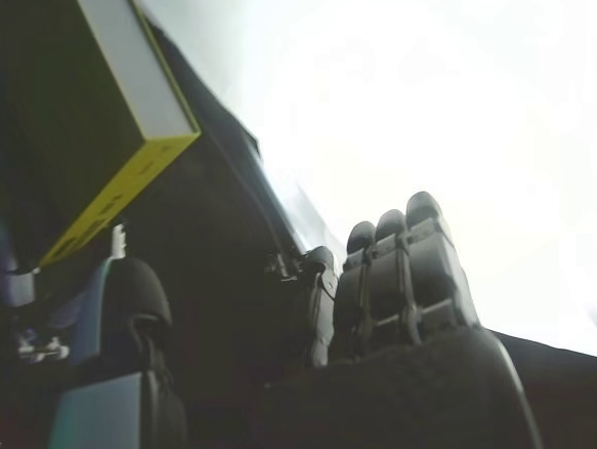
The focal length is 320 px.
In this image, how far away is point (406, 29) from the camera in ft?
0.893

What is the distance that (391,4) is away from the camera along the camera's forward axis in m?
0.266

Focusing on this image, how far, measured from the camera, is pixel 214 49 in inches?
12.37

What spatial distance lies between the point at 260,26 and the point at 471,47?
0.629 ft

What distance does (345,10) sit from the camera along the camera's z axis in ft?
0.916

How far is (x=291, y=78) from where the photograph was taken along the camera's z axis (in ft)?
1.052

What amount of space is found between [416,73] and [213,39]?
0.196 meters

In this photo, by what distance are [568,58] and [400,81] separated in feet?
0.447

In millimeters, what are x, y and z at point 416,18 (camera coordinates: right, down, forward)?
(101, -177, 265)

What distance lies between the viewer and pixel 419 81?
0.291m

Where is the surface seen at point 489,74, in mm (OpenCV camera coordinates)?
(168, -132, 266)

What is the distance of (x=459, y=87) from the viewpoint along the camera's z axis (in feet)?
0.923

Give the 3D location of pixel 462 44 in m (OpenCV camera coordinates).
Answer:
(0.141, -0.155, 0.263)

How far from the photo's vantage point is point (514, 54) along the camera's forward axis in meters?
0.252

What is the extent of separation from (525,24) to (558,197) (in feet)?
0.540

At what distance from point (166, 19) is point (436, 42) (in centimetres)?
25.2

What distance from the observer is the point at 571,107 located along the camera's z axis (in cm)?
25.5
